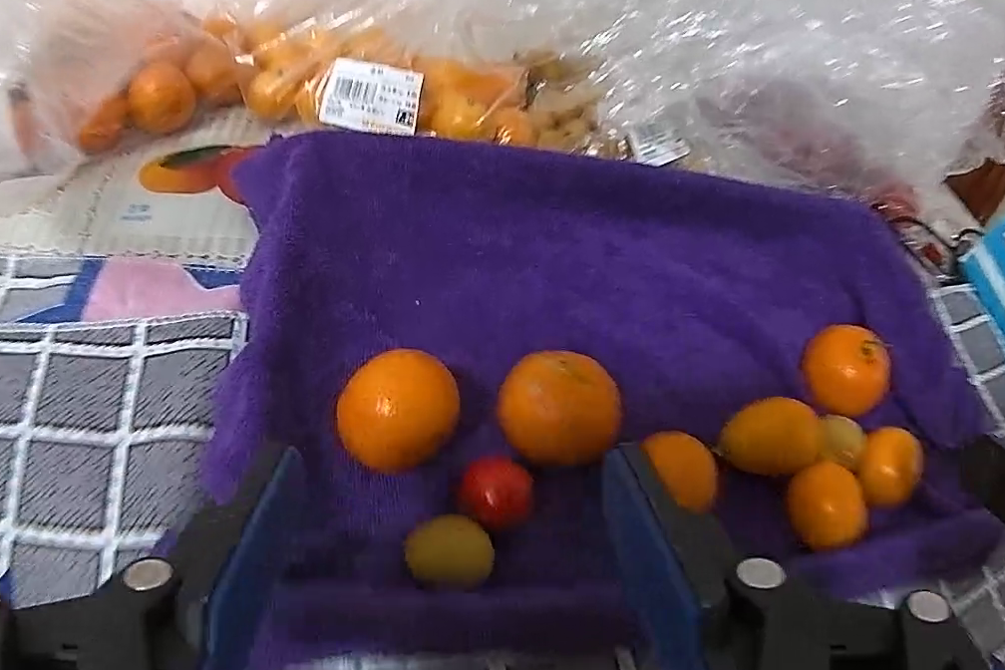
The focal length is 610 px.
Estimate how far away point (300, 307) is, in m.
0.212
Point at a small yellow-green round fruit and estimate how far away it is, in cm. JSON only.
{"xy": [450, 552], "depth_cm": 16.5}
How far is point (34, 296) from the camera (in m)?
0.222
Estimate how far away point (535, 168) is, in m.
0.283
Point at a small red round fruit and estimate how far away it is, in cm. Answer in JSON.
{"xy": [497, 490], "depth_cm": 18.0}
